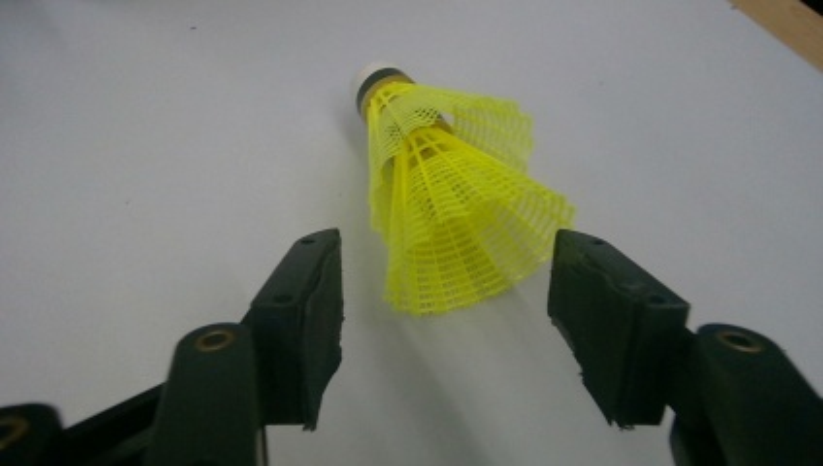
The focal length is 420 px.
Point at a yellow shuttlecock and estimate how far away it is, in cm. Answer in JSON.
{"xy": [453, 202], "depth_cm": 12.7}
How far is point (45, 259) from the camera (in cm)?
15.0
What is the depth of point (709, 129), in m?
0.22
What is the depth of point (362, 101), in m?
0.17
